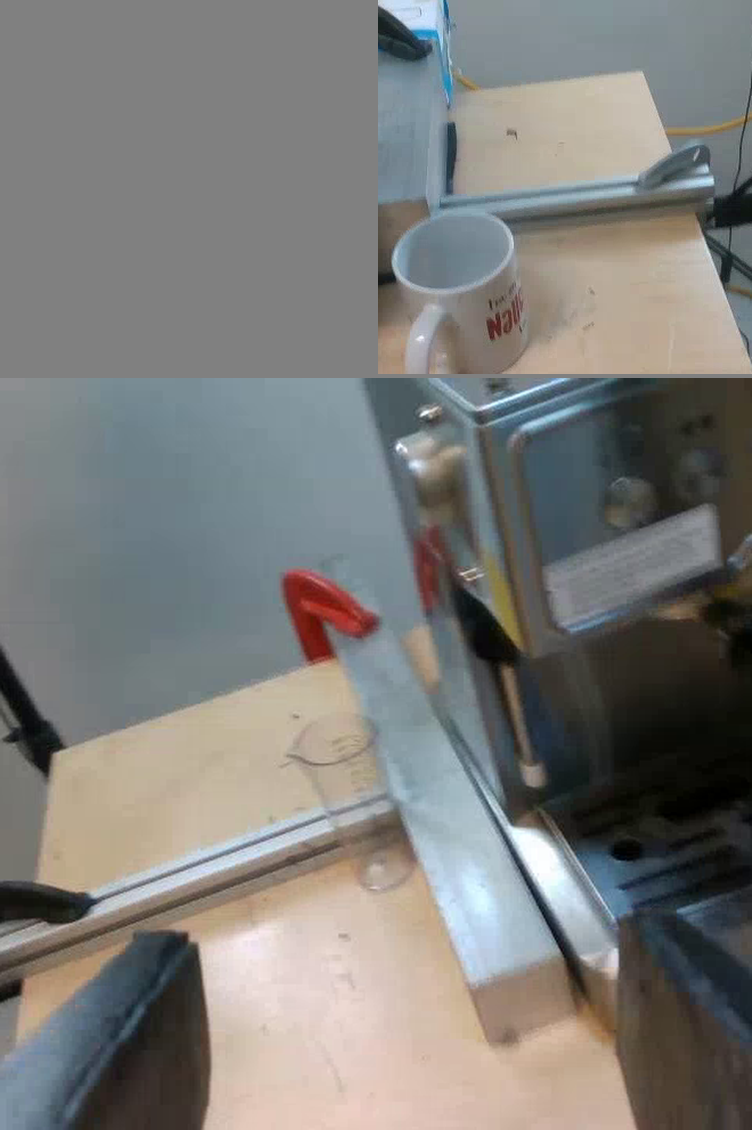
Q: How far does the spot at pixel (701, 316) lie from the point of view of this shot? Give it in mm. Roughly is fine. Number only.
A: 514
Q: Which one's nearer, the spot at pixel (457, 330) or the spot at pixel (604, 310)?
A: spot at pixel (457, 330)
Q: Who's farther from the camera here, the spot at pixel (434, 247) or the spot at pixel (423, 8)?
A: spot at pixel (423, 8)
